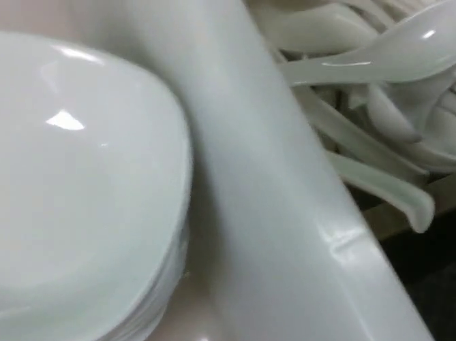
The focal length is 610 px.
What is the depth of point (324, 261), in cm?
20.7
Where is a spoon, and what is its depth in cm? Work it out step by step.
Location: (395, 191)
Edge pixels: (339, 154), (432, 219)
Apparent span = √((432 − 339)² + (219 − 154)²) = 113 px
Real span ≈ 5.5 cm
Distance = focal length × real span / apparent span = 610 × 5.5 / 113 = 29.7 cm
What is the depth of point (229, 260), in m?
0.278
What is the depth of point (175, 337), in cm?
33.2
